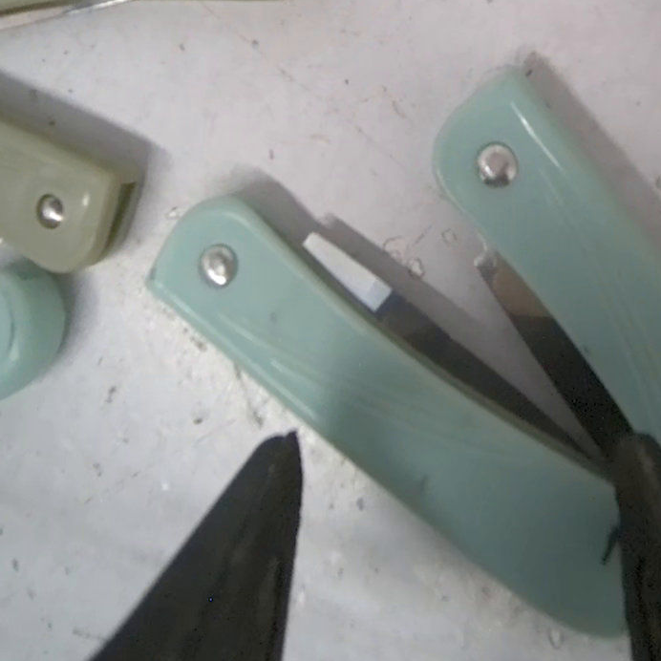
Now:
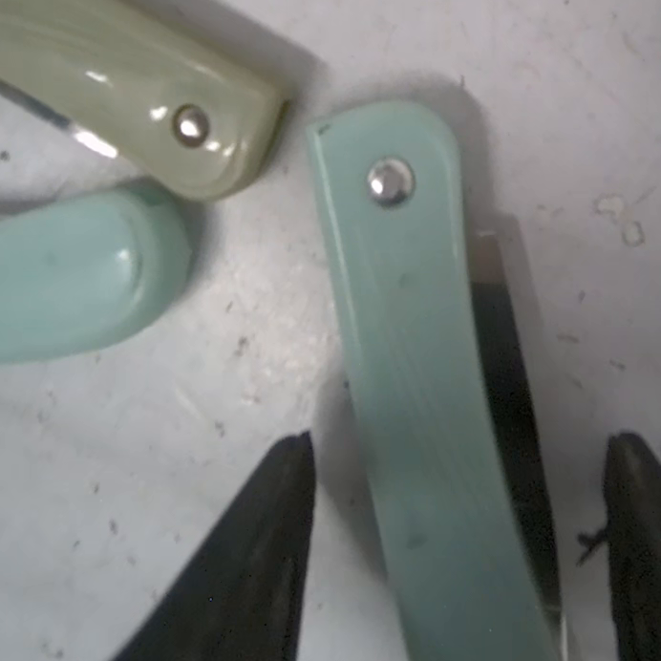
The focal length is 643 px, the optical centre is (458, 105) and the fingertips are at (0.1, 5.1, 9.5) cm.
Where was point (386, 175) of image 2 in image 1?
[215, 259]
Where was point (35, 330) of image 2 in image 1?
out of view
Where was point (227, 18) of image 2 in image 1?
[88, 121]
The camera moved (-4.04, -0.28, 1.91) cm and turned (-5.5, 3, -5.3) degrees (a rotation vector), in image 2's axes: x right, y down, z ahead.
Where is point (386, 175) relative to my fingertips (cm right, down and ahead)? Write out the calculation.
In image 1: (215, 259)
Lens distortion: small
With the camera's turn undone = (215, 259) rotated by (5.5, -3, 5.3) degrees = (170, 173)
Shift in x = 170 - 386 = -216 px
Pixels from centre = 170 - 458 = -288 px
Depth = (focal length · move right - pixels from centre · move ahead) / shift = (643 · (-4.04) - (-288) · 1.91) / (-216) = (-2597.72 - (-550.08)) / (-216) = -2047.64 / (-216) = 9.5 cm
Right of the camera = (x - centre x) · depth / focal length = (386 - 458) · 9.5 / 643 = -1.1 cm
Down from the camera = (y - centre y) · depth / focal length = (175 - 105) · 9.5 / 643 = 1.0 cm
From the fingertips = (right, down, depth) - fingertips = (-1.1, 1.0, 9.5) - (0.1, 5.1, 9.5) = (-1.2, -4.1, 0.0) cm
Is that point where the fingertips would close? no
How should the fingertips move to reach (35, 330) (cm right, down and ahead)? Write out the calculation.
In image 1: out of view, so can't triangulate
Depth by eye ≈ 9.4 cm
Right of the camera ≈ -6.2 cm
Down from the camera ≈ 3.1 cm
From the fingertips = (right, down, depth) - fingertips = (-6.2, 3.1, 9.4) - (0.1, 5.1, 9.5) = (-6.3, -2.0, -0.1) cm
Is that point where the fingertips would close? no
